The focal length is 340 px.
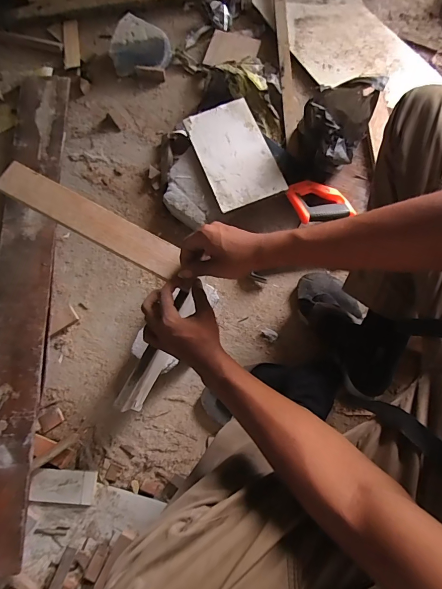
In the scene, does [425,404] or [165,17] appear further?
[165,17]

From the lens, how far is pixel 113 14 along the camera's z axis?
0.95m

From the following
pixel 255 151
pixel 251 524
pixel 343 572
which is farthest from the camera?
pixel 255 151

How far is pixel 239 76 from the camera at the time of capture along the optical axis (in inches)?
31.83

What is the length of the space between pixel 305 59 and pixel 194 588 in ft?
3.51

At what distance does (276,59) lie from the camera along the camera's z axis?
0.88 metres

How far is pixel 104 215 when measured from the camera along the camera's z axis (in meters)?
0.53

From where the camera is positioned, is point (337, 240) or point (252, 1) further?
point (252, 1)

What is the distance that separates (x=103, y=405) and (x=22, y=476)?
175 mm

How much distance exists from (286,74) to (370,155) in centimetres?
29.9

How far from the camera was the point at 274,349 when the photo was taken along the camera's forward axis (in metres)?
0.70

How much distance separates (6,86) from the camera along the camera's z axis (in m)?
0.91

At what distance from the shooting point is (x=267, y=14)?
91.7cm

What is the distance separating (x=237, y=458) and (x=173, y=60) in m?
0.96

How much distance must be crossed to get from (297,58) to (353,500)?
995 mm

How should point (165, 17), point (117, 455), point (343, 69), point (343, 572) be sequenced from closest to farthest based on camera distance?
point (343, 572) < point (117, 455) < point (343, 69) < point (165, 17)

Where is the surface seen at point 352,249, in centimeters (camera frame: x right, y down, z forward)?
(14.7, -5.0, 37.2)

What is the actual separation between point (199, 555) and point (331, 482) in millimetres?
142

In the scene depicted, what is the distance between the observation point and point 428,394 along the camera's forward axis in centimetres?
37.0

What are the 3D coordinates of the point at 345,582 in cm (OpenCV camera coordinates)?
(10.8, 24.9, 27.6)

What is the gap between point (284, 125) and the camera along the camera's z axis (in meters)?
0.83

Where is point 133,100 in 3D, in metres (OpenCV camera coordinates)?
(-0.222, -0.496, 0.890)
